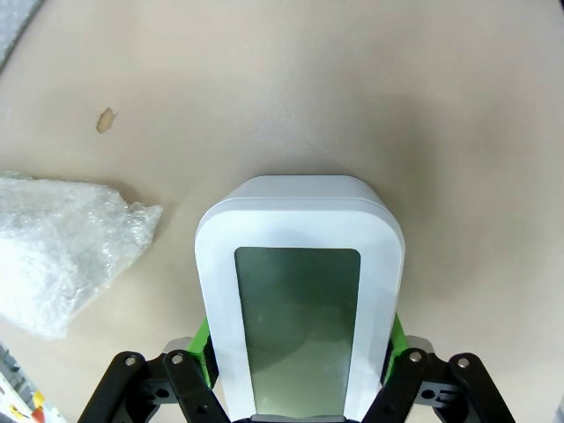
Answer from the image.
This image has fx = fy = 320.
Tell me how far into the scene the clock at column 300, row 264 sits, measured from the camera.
Looks like 9.1 cm.
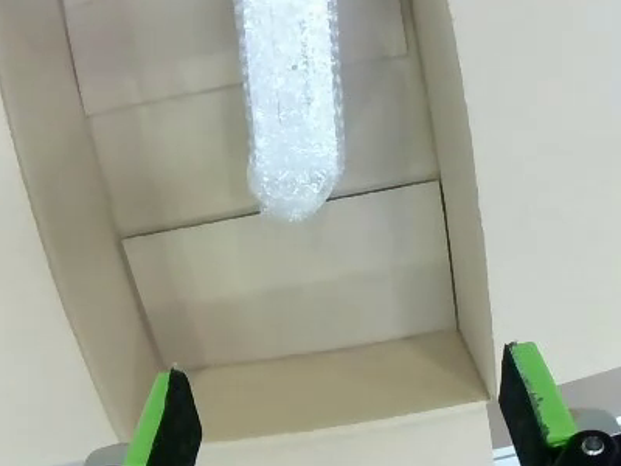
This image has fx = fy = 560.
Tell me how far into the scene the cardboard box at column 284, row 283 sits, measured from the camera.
Looks like 42.5 cm.
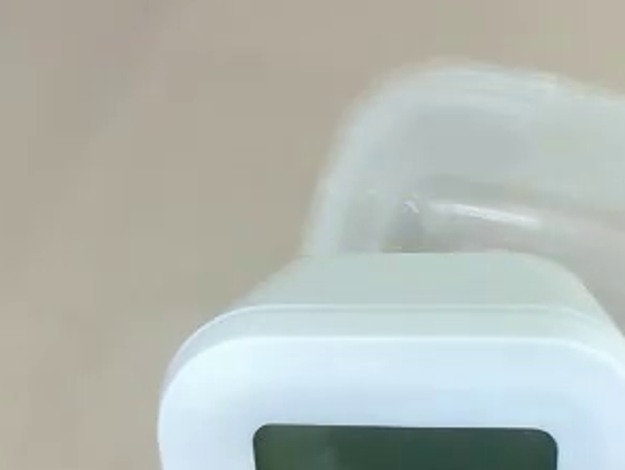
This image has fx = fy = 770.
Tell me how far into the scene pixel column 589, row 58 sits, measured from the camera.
Looks like 34.0 cm.
